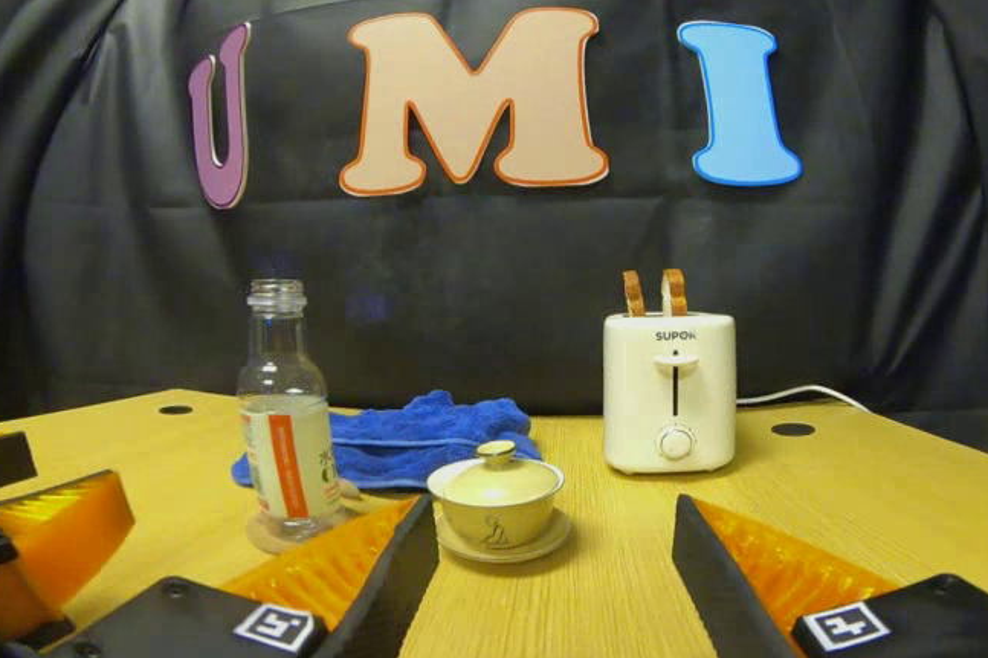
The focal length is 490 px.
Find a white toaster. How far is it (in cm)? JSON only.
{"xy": [669, 351], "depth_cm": 42.7}
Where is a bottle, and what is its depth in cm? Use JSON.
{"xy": [283, 390], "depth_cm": 26.9}
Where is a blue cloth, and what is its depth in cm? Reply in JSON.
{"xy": [391, 443], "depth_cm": 42.4}
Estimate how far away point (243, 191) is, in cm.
58.8
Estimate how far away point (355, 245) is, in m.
0.65
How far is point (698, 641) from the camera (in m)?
0.18
